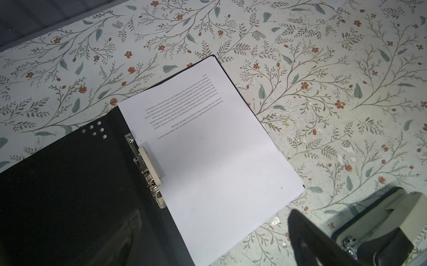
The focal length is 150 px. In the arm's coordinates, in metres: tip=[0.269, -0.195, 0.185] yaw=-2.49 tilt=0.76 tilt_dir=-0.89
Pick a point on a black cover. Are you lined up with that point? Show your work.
Black cover: at (69, 184)
Spot straight below the gripper: (214, 195)
Offset right in the image ≈ -0.259 m
Offset up in the image ≈ 0.018 m
Image right, in the arm's axes = (cos(yaw), sin(yaw)) = (cos(-2.49), sin(-2.49)) = (-0.795, -0.606)
Image up, in the arm's axes = (-sin(yaw), cos(yaw)) = (0.606, -0.795)
Move = offset right × image right + offset up × image up = -0.259 × (-0.795, -0.606) + 0.018 × (0.606, -0.795) = (0.217, 0.143) m
Target = tip + move = (0.269, -0.195) + (0.217, 0.143) = (0.486, -0.052) m
Distance to move = √(0.217² + 0.143²) = 0.260 m
Lined up (within 0.02 m)? 0.260 ≥ 0.02, so no
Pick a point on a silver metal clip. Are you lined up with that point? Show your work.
Silver metal clip: at (148, 168)
Spot straight below the gripper: (214, 195)
Offset right in the image ≈ -0.109 m
Offset up in the image ≈ 0.042 m
Image right, in the arm's axes = (cos(yaw), sin(yaw)) = (cos(-2.49), sin(-2.49)) = (-0.795, -0.606)
Image up, in the arm's axes = (-sin(yaw), cos(yaw)) = (0.606, -0.795)
Move = offset right × image right + offset up × image up = -0.109 × (-0.795, -0.606) + 0.042 × (0.606, -0.795) = (0.112, 0.033) m
Target = tip + move = (0.269, -0.195) + (0.112, 0.033) = (0.381, -0.162) m
Distance to move = √(0.112² + 0.033²) = 0.117 m
Lined up (within 0.02 m)? 0.117 ≥ 0.02, so no
